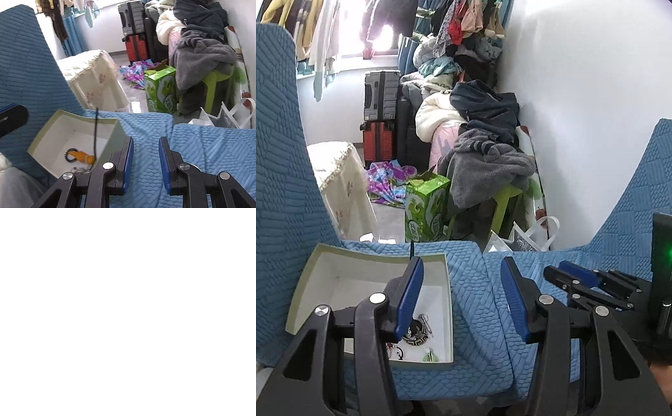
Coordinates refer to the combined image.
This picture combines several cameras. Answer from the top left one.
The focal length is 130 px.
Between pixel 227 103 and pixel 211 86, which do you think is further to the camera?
pixel 227 103

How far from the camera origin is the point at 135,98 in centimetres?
118.4

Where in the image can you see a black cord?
(95,133)

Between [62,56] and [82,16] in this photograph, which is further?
[62,56]

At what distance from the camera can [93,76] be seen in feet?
2.158

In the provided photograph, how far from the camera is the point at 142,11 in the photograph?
1.166 metres

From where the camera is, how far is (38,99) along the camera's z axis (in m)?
0.350

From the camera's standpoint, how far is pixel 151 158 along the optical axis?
0.305 m

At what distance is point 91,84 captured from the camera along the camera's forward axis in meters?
0.641

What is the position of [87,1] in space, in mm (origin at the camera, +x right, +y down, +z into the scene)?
(-446, -1037, 1026)

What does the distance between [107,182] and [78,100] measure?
527 millimetres

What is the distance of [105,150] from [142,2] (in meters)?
1.466

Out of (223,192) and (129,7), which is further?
(129,7)

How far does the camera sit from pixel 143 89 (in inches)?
49.05

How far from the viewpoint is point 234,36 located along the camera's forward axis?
548 mm

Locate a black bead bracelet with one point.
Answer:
(67, 158)

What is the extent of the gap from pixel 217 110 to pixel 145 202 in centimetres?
60.2

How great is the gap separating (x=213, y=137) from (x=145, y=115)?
0.217 m

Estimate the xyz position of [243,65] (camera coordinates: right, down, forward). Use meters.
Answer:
(0.628, -0.220, 0.512)

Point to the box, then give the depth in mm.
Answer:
[40, 135], 332 mm
